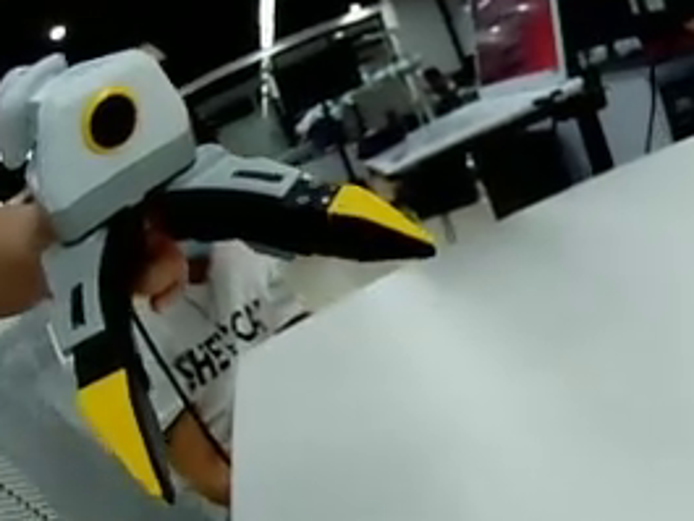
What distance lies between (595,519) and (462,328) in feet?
0.701

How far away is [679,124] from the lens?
1.643 metres

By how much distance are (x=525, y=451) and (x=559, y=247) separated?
0.822ft

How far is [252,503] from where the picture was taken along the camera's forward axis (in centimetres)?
30.7

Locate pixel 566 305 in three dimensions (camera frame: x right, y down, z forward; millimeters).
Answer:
(147, 30, 351)

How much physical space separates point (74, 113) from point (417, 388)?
0.829 feet

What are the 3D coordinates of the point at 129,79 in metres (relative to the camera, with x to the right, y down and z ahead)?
(-0.099, -0.076, 0.220)

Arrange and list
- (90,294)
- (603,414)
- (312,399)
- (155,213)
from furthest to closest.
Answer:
(312,399) → (155,213) → (603,414) → (90,294)

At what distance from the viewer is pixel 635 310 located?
12.04 inches

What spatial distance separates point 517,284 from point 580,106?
352 mm

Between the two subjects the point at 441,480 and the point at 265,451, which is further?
the point at 265,451

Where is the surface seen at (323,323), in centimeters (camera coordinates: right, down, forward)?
(-2.4, 5.9, 53.4)

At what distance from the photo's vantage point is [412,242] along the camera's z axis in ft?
0.722

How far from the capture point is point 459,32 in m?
4.645

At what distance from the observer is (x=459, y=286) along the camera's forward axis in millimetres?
466

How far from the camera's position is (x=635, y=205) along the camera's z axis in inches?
18.28

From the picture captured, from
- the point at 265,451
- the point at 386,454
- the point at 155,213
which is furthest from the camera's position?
the point at 265,451

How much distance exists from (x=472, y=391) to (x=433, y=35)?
490.5 cm

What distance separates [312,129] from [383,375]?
342.9 cm

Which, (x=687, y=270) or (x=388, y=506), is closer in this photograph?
(x=388, y=506)

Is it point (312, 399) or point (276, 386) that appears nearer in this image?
point (312, 399)

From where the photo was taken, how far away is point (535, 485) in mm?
217

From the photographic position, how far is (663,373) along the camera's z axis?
0.785 feet
